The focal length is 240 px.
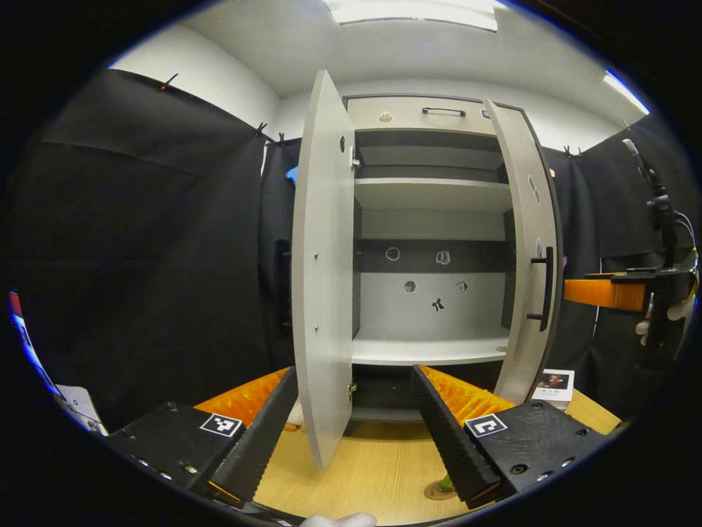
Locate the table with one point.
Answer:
(365,468)

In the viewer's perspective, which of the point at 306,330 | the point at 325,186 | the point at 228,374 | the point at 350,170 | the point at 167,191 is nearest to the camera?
the point at 306,330

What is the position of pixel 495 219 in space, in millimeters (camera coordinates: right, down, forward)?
(480, -170, 661)

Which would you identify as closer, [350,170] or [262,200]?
[350,170]

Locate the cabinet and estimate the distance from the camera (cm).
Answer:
(430, 219), 69.9 cm

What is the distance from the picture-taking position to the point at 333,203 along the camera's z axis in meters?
0.34

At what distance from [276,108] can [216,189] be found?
59.38 inches

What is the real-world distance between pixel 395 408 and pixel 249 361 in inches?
28.12

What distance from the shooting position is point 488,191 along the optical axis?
474 mm

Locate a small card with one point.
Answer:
(553,384)

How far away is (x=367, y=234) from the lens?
2.397 ft

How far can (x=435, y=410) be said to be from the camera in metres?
0.09

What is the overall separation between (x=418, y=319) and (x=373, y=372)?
0.26 m

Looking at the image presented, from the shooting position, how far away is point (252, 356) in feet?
3.07

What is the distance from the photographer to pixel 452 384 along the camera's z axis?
11.2 centimetres

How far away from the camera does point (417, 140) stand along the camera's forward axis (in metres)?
0.51

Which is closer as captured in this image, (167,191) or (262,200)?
(167,191)

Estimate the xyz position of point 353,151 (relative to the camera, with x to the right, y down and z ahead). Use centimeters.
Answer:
(0.4, -28.0, 46.1)

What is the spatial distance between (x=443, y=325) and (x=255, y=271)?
0.82 metres

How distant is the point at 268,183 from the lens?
107.7 centimetres
